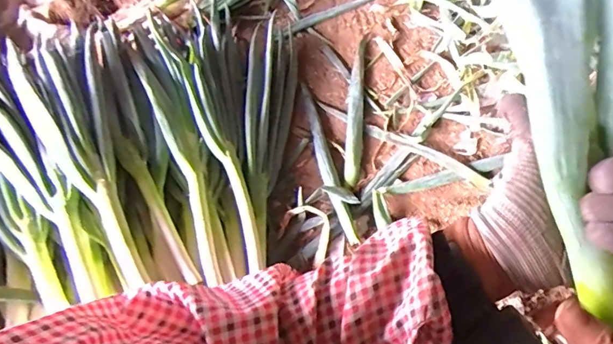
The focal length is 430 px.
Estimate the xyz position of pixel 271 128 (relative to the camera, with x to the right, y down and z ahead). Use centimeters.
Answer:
(-7.7, -10.5, 104.1)

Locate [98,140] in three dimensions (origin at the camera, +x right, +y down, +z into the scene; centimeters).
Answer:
(-40.5, -6.8, 93.3)

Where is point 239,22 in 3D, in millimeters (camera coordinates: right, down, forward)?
(-197, -464, 1340)

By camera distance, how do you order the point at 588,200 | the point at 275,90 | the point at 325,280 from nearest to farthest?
1. the point at 588,200
2. the point at 325,280
3. the point at 275,90

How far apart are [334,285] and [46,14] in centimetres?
146.2

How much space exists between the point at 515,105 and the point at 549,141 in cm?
4.9

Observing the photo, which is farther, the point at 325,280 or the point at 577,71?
the point at 325,280

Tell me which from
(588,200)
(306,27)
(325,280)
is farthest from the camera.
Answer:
(306,27)

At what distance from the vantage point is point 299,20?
1.317 metres

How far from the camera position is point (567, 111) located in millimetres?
227

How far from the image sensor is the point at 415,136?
95.4cm

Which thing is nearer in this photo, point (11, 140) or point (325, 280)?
point (325, 280)

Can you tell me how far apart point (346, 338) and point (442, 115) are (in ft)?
2.632

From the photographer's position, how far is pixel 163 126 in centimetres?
94.7

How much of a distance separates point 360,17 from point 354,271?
1143mm

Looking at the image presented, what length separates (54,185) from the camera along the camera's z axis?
89.1 cm

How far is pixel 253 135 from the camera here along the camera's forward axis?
998mm

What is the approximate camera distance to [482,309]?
0.900 ft

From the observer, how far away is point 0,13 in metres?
1.384

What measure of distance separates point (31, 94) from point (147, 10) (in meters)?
0.408

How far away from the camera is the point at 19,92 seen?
3.306 feet

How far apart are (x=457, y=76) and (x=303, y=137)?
422 millimetres

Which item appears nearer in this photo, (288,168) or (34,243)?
(34,243)
